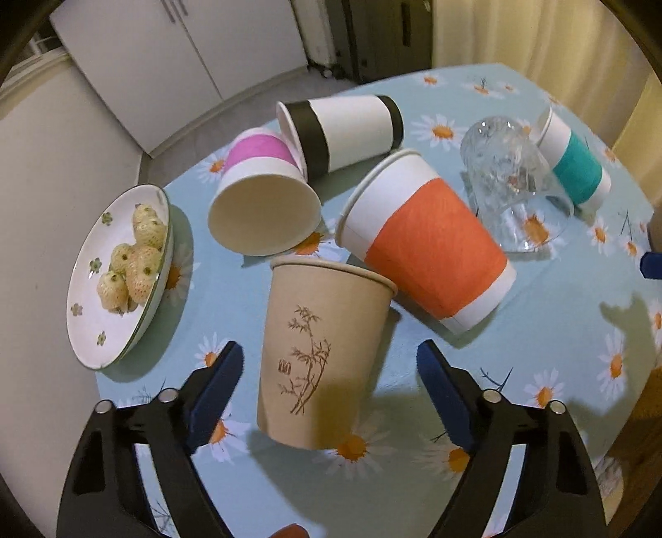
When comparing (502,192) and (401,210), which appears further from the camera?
(502,192)

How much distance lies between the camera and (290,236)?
183mm

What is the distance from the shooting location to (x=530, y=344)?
0.139 metres

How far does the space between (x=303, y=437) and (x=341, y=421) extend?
2.0cm

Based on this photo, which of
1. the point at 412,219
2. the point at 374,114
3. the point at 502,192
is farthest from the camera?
the point at 374,114

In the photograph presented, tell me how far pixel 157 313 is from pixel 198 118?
132.4cm

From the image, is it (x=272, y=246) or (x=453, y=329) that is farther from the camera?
(x=272, y=246)

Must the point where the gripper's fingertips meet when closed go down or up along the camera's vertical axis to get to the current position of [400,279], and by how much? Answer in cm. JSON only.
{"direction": "up", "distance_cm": 3.4}

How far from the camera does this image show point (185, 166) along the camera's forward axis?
942 mm

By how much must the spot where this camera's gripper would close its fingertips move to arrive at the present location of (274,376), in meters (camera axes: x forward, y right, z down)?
(-0.022, -0.026, 0.011)

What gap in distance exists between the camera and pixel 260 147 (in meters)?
0.157

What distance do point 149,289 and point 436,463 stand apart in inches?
9.81

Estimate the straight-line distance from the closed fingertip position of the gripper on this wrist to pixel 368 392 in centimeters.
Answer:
4.9

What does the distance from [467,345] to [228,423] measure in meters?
0.177

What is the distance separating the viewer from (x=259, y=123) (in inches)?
37.58

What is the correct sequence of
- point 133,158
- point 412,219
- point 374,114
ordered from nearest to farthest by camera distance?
point 412,219 < point 374,114 < point 133,158

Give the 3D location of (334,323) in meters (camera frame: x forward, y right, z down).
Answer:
(0.107, 0.001, 0.020)

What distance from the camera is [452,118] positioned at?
227mm

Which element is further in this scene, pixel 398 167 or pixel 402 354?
pixel 402 354

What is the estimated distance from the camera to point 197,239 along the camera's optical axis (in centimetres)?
21.6

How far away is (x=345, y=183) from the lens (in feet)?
0.689

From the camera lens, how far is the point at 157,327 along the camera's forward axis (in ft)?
0.623

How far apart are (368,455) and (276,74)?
1532 mm

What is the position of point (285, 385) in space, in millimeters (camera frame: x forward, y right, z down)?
(106, -21, 48)

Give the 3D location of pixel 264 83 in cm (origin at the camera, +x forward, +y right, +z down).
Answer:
(104.3, -36.5, -103.5)

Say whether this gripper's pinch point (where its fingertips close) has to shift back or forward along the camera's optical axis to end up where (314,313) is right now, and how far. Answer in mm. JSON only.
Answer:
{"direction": "back", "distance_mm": 23}
